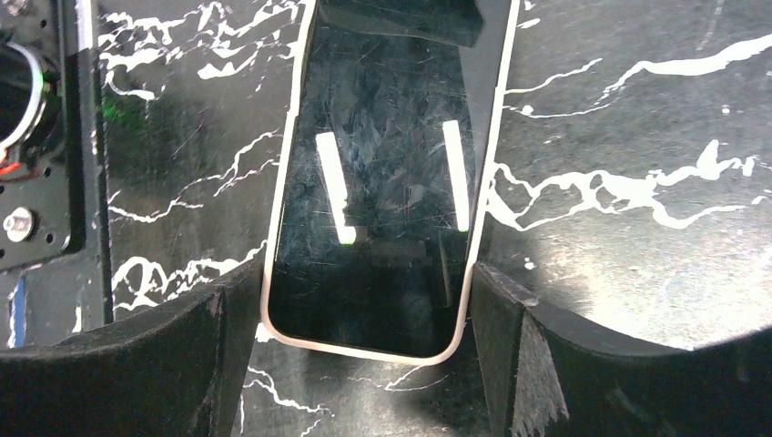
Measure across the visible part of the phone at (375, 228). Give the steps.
Physical span ≈ 12.5 cm
Endpoints: (356, 356), (406, 34)
Apparent span = √((406 - 356)² + (356 - 34)²) = 326 px
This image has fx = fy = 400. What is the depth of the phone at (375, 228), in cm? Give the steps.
Distance = focal length × physical span / apparent span = 400 × 12.5 / 326 = 15.3 cm
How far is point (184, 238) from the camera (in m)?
0.20
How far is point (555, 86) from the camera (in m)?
0.15
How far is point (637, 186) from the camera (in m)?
0.14
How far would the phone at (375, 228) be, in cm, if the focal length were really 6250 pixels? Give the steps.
Distance = focal length × physical span / apparent span = 6250 × 12.5 / 326 = 239.6 cm
